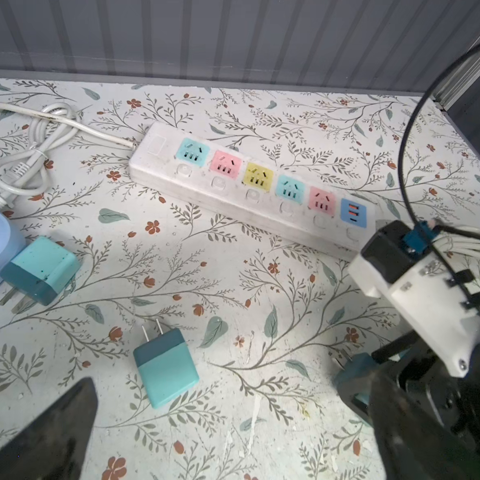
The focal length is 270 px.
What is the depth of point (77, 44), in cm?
39.6
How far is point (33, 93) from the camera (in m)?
0.36
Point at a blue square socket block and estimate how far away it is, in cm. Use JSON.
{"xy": [192, 151], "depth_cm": 33.1}
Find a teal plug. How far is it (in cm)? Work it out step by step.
Position in the image: (162, 356)
Endpoints: (139, 372), (189, 353)
Apparent size = √((189 − 139)² + (372 − 353)²) = 53 px
True size ≈ 4.1 cm
Distance from the camera = focal length × true size ÷ apparent size = 270 × 4.1 ÷ 53 = 20.9 cm
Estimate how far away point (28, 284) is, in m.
0.23
